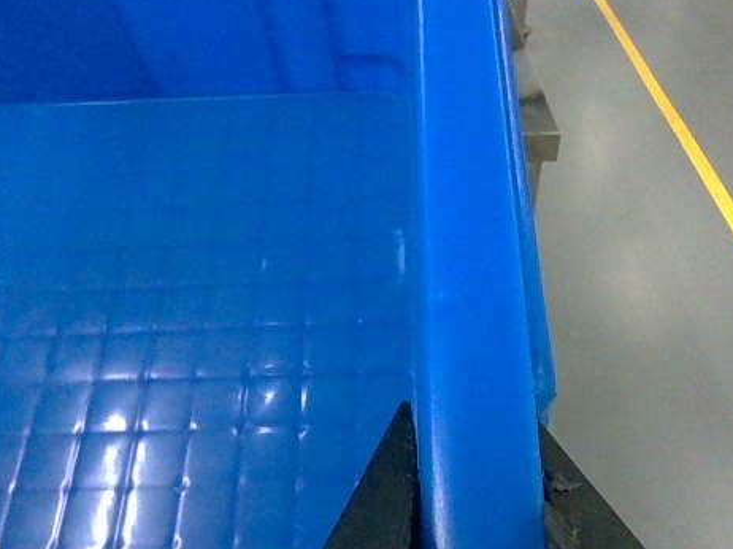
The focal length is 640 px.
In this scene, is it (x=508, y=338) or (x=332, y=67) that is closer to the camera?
(x=508, y=338)

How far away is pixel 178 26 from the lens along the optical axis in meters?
0.266

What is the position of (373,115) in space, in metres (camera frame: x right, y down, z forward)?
(0.004, -0.081, 0.322)

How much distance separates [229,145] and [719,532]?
3.915ft

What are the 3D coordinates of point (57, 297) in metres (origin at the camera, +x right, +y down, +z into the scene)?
(-0.135, 0.010, 0.287)

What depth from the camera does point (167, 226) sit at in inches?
11.79

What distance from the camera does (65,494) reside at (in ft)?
0.803

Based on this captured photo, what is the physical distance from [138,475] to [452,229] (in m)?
0.192

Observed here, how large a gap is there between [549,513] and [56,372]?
0.243m

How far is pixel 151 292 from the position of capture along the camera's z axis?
281mm

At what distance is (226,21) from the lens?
26.4cm

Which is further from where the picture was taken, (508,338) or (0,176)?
(0,176)

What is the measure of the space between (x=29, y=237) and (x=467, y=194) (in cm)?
26.9

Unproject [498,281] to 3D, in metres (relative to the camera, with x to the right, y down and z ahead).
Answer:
(0.019, 0.001, 0.093)

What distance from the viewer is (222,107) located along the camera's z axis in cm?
33.3

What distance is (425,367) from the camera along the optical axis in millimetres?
88

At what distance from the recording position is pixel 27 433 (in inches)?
10.20

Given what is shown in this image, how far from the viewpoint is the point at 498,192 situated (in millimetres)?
99

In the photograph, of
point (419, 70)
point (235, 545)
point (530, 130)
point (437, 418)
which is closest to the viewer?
point (437, 418)

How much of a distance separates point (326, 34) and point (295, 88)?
5.6 centimetres

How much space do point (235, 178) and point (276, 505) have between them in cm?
15.4

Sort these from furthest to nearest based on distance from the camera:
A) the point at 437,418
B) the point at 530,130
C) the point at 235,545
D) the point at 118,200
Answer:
the point at 530,130, the point at 118,200, the point at 235,545, the point at 437,418
